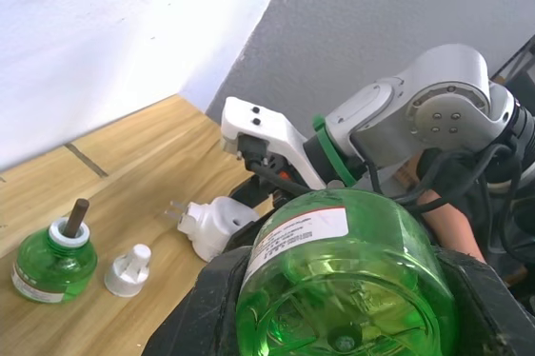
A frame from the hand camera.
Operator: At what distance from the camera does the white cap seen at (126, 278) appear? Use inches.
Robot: About 10.4 in
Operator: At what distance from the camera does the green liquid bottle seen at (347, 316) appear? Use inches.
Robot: About 2.8 in
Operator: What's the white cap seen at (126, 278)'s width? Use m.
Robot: About 0.026 m
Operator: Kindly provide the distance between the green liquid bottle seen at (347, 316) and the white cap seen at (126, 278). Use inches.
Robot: About 9.3 in
